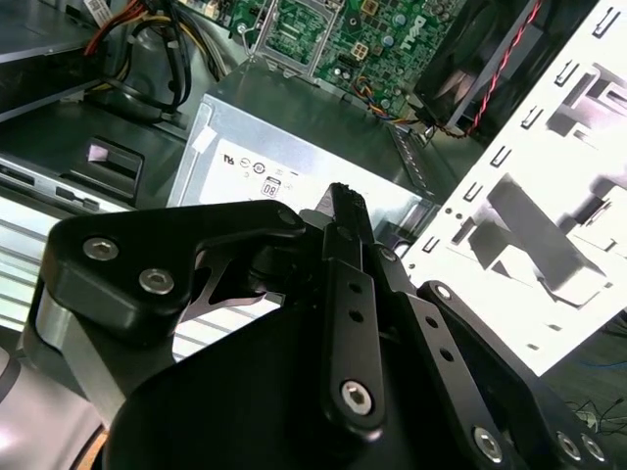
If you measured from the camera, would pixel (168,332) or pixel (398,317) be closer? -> Pixel (168,332)
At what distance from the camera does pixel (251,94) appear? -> Around 229 mm
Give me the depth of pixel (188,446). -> Around 54 mm
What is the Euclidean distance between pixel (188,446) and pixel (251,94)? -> Around 209 mm
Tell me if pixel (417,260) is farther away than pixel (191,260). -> Yes
